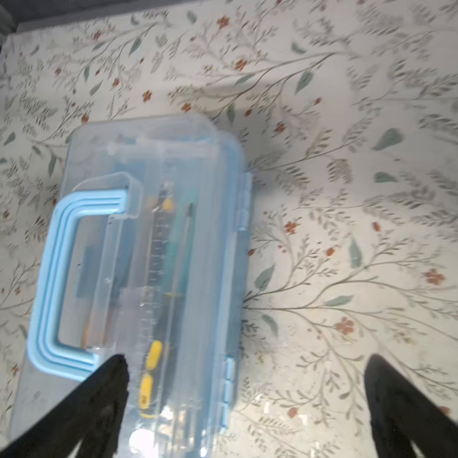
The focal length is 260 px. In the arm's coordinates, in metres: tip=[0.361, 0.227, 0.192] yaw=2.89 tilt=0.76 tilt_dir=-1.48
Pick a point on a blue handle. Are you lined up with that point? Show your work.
Blue handle: pixel (80, 205)
Where the gripper would land, going straight down: (298, 319)
Offset right in the image ≈ -0.141 m
Offset up in the image ≈ 0.084 m
Image right, in the arm's axes = (cos(yaw), sin(yaw)) = (cos(2.89), sin(2.89)) = (-0.969, 0.249)
Image up, in the arm's axes = (-sin(yaw), cos(yaw)) = (-0.249, -0.969)
Move = offset right × image right + offset up × image up = -0.141 × (-0.969, 0.249) + 0.084 × (-0.249, -0.969) = (0.116, -0.117) m
Goal = tip + move = (0.361, 0.227) + (0.116, -0.117) = (0.477, 0.110) m
Distance to move = √(0.116² + (-0.117)²) = 0.165 m
Lined up (within 0.02 m)? 0.165 ≥ 0.02, so no
